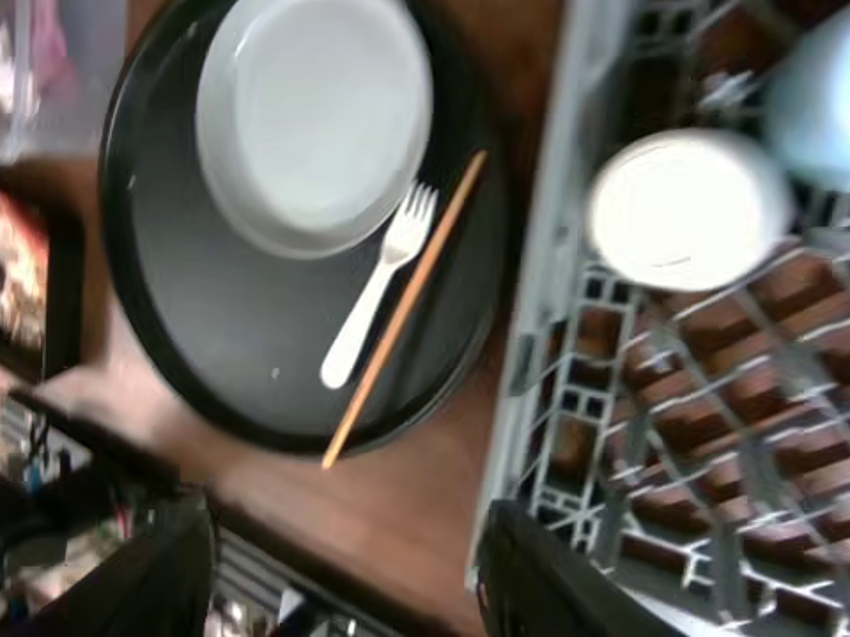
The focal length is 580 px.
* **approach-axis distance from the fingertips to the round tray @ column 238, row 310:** 36.0 centimeters
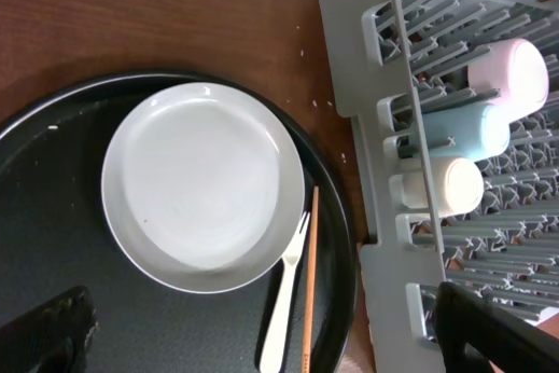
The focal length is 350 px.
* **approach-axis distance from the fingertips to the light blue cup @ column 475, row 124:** 28.5 centimeters
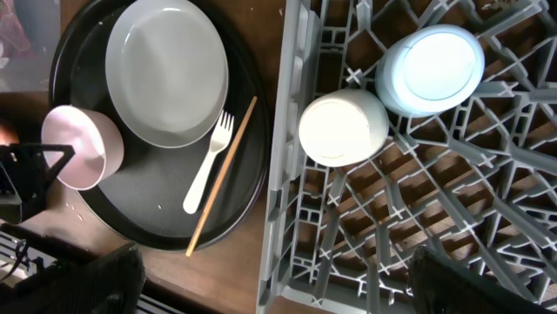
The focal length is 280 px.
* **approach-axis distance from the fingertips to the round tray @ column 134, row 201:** 30.1 centimeters
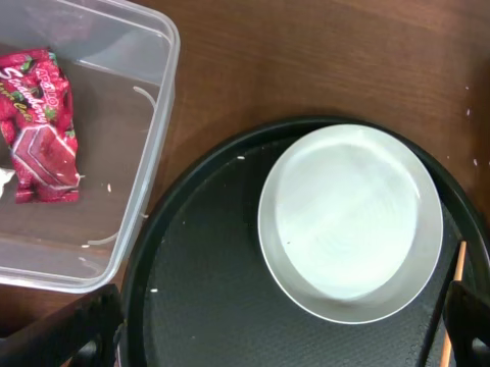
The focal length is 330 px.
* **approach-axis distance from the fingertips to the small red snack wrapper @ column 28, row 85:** 21.3 centimeters
